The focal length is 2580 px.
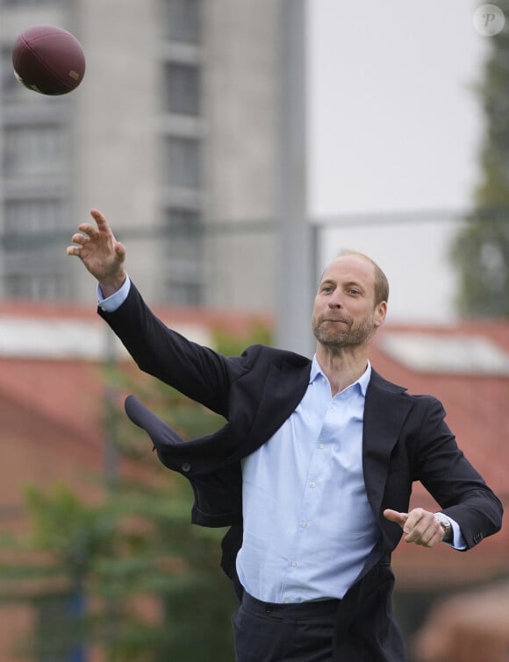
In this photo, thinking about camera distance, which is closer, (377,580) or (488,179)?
(377,580)

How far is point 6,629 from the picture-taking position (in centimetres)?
1989

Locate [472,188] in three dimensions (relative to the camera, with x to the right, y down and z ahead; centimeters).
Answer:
(330, -215, 3908)

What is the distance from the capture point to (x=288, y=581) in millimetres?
7817

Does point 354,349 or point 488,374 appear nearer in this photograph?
point 354,349

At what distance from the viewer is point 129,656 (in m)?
19.2

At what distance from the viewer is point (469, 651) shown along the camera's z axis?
55.8 feet

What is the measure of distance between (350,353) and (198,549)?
11183 mm

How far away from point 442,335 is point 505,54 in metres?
25.4

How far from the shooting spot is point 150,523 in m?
19.3

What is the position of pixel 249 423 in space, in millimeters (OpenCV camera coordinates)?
(-15, 287, 8038)

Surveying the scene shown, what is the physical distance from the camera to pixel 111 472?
1996 cm

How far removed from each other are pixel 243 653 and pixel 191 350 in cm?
95

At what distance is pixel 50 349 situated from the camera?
20.4 m

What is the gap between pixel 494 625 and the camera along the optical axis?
1679 cm

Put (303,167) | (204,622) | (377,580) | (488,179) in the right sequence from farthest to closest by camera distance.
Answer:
(488,179)
(204,622)
(303,167)
(377,580)

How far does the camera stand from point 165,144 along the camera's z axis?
51.4m

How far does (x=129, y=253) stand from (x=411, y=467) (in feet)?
41.1

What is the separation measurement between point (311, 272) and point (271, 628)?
9.51 metres

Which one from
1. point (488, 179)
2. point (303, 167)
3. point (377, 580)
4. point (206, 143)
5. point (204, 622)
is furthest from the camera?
point (206, 143)

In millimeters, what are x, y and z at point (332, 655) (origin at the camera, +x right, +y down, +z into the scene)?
(232, 968, 7702)

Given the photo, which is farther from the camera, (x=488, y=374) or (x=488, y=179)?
(x=488, y=179)

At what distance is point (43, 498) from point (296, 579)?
12192mm
